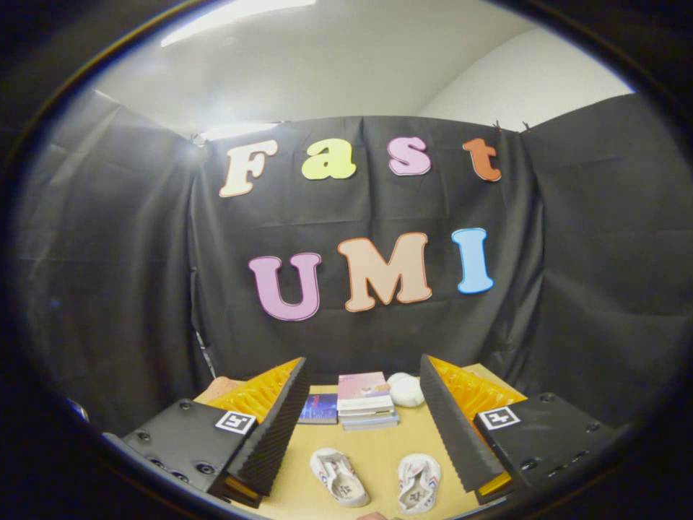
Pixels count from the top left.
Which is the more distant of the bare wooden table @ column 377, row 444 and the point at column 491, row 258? The point at column 491, row 258.
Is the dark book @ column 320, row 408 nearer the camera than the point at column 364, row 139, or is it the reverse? Should be the dark book @ column 320, row 408.
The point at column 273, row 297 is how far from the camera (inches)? Its depth is about 37.0 inches.
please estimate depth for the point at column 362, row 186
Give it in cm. It's 94.2 centimetres away.
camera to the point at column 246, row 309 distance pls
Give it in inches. I'd say 37.1 inches.
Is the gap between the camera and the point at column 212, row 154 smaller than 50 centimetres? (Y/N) N
